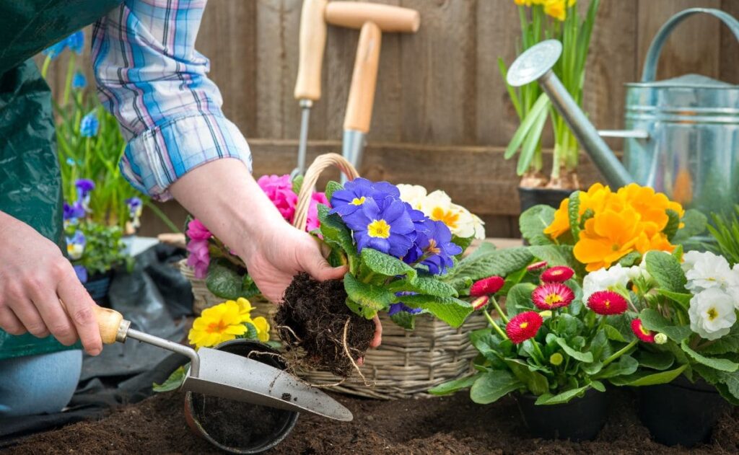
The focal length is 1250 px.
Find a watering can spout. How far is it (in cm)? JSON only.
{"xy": [566, 107], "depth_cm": 167.2}
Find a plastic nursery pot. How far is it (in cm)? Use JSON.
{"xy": [680, 412], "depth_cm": 130.0}
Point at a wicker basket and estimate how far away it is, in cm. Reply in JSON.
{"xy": [398, 346], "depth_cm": 143.7}
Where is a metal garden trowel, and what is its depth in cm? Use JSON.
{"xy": [231, 373], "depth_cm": 122.7}
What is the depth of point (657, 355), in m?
1.302
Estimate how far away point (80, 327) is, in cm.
115.8
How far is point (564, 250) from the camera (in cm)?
145.5
